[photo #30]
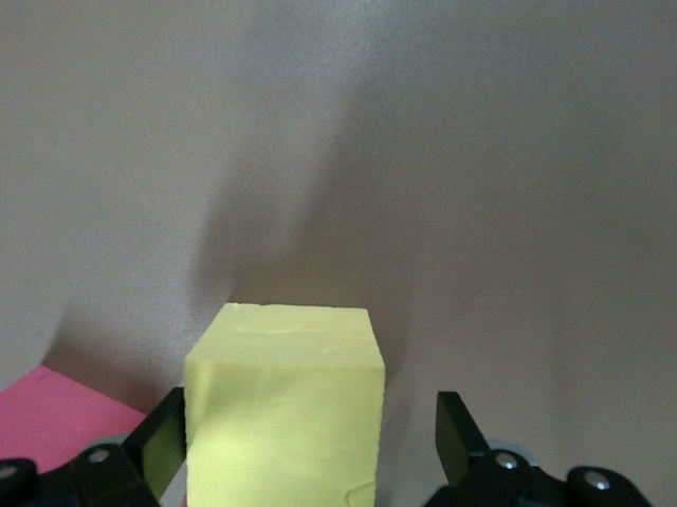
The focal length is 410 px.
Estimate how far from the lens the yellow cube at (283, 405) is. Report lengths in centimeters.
13.1 centimeters
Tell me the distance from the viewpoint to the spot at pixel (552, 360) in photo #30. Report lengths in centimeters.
19.6 centimeters
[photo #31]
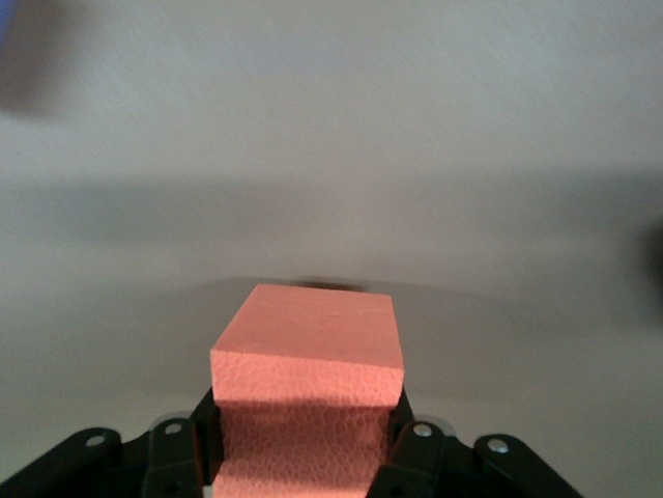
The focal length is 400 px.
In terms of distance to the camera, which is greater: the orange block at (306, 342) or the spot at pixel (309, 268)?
the spot at pixel (309, 268)
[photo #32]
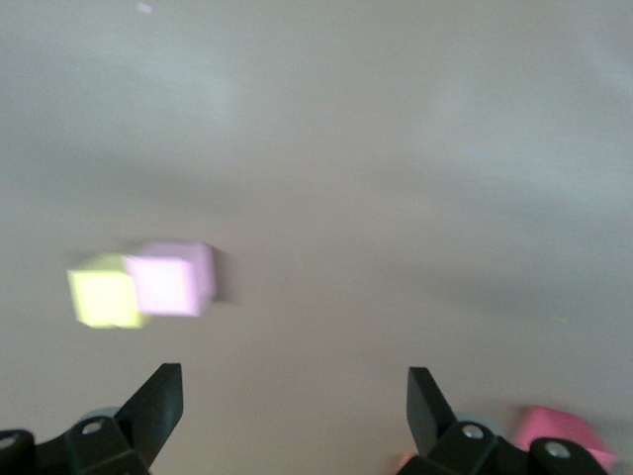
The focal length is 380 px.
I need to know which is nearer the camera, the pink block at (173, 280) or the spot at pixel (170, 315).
the pink block at (173, 280)
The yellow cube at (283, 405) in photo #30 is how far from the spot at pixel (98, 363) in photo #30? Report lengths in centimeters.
11.2 centimeters
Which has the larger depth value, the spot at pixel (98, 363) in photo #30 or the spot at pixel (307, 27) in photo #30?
the spot at pixel (98, 363) in photo #30
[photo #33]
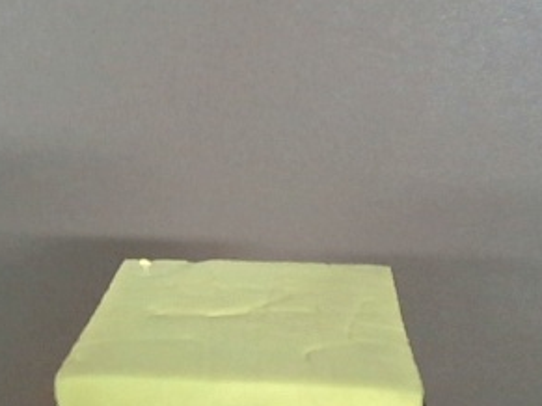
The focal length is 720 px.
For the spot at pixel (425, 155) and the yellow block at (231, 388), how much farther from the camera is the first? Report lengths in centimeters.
14.2 centimeters
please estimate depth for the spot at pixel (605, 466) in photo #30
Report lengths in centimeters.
20.9 centimeters
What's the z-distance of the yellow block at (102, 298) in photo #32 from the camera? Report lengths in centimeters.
39.2 centimeters
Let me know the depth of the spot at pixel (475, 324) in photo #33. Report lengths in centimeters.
27.7 centimeters
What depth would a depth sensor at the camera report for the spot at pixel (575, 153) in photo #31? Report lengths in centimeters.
18.1 centimeters
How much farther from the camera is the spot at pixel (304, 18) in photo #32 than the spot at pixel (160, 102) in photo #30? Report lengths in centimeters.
20.3 centimeters
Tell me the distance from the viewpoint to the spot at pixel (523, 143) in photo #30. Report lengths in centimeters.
17.6 centimeters
